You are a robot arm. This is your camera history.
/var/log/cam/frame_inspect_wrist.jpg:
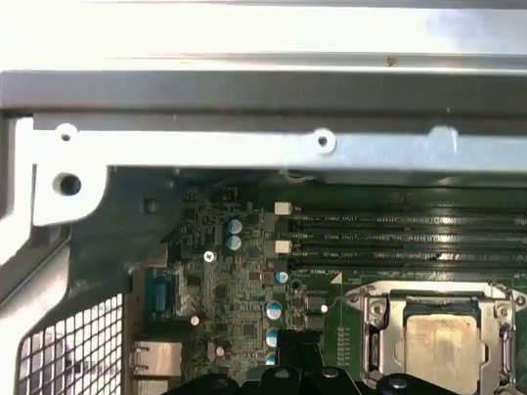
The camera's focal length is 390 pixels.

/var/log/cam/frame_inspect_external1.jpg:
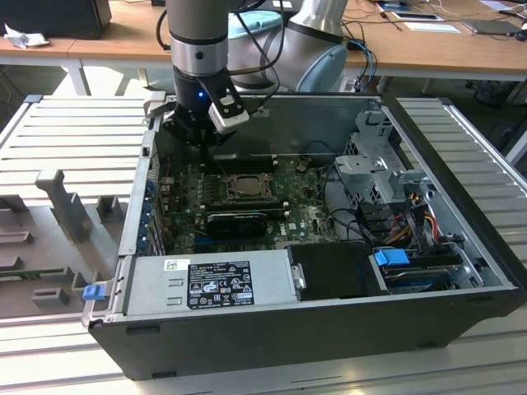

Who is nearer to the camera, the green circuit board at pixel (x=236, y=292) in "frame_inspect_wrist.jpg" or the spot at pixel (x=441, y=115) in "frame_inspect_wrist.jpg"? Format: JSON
{"value": "spot at pixel (x=441, y=115) in \"frame_inspect_wrist.jpg\""}

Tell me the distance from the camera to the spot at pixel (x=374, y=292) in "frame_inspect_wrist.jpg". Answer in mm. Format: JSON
{"value_mm": 216}

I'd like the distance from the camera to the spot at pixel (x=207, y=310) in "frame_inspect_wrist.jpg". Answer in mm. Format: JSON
{"value_mm": 222}

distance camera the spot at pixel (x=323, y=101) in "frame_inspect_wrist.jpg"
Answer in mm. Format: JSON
{"value_mm": 73}

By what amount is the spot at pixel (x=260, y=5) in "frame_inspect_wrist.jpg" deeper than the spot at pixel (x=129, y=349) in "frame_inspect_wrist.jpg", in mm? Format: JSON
{"value_mm": 60}

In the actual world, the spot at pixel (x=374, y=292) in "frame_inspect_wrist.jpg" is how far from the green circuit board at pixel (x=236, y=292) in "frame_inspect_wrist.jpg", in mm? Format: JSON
{"value_mm": 78}

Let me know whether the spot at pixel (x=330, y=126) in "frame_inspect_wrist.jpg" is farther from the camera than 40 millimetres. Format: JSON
{"value": true}

